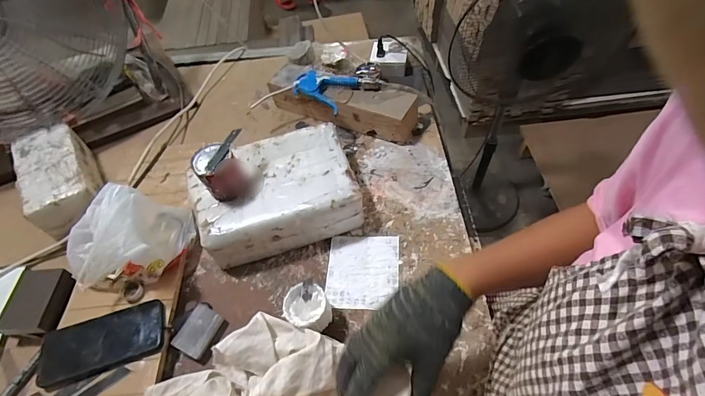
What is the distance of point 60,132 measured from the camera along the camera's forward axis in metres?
0.751

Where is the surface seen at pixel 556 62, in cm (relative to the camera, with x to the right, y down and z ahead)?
(45.8, -30.4, 82.3)

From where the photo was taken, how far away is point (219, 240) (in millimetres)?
579

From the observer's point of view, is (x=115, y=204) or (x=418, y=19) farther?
(x=418, y=19)

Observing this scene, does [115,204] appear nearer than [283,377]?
No

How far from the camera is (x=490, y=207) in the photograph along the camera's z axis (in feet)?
5.032

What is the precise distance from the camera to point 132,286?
0.598 meters

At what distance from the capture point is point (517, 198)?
155.1 cm

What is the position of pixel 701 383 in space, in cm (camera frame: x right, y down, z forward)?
(15.5, 8.2, 16.2)

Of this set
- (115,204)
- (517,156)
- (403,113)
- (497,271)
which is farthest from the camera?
(517,156)

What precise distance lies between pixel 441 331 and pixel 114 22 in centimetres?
90.7

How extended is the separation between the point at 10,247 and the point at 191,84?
1.716 ft

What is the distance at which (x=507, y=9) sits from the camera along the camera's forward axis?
36.76 inches

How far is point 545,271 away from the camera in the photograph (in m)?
0.368

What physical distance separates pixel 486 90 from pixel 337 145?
1167 mm

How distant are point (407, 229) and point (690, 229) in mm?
478

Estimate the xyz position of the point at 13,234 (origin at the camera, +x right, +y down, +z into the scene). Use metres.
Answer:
(-0.686, 0.075, 0.751)

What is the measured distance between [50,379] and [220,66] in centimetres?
77.0

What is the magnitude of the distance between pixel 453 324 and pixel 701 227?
0.746ft

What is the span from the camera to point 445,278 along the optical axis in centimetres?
38.0

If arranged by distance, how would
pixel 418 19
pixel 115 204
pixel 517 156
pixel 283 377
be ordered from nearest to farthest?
1. pixel 283 377
2. pixel 115 204
3. pixel 517 156
4. pixel 418 19

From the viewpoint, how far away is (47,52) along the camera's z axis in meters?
0.727

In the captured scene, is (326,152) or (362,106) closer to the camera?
(326,152)
